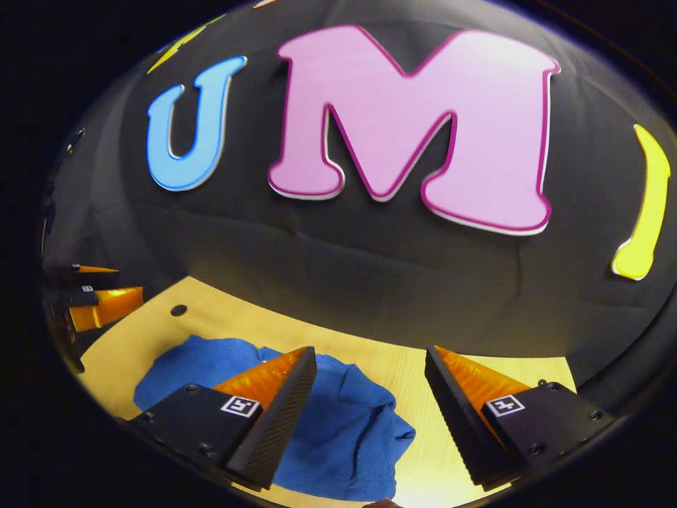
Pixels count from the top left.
Prompt: Quick one: depth of the garment @ x=339, y=423, in inches?
Response: 9.6

Prompt: Quick one: depth of the surface at x=550, y=183, in inches?
Response: 6.0

Prompt: Quick one: depth of the surface at x=258, y=298, in inches?
Response: 20.0

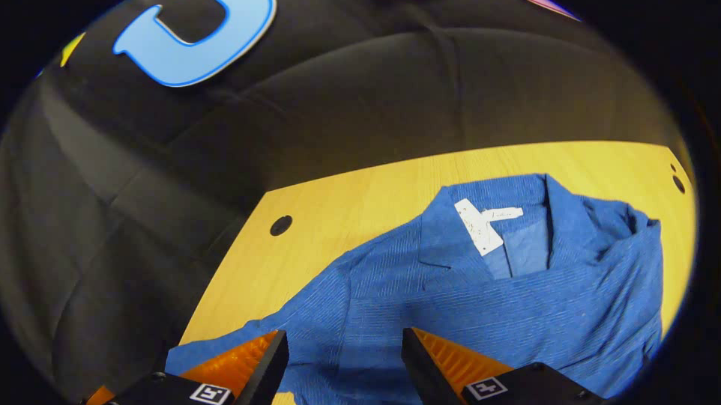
Prompt: Quick one: depth of the surface at x=176, y=128, in inches?
Response: 16.0

Prompt: Quick one: depth of the white label @ x=481, y=222, in inches?
Response: 10.7

Prompt: Quick one: depth of the blue collared shirt @ x=492, y=293, in inches?
Response: 7.7

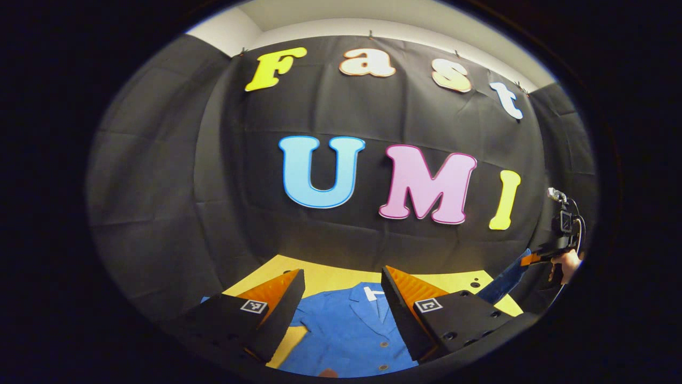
Prompt: Quick one: depth of the surface at x=243, y=94, in inches?
Response: 23.9

Prompt: Quick one: depth of the collar @ x=374, y=294, in inches?
Response: 19.4

Prompt: Quick one: depth of the surface at x=351, y=255, in inches?
Response: 27.1

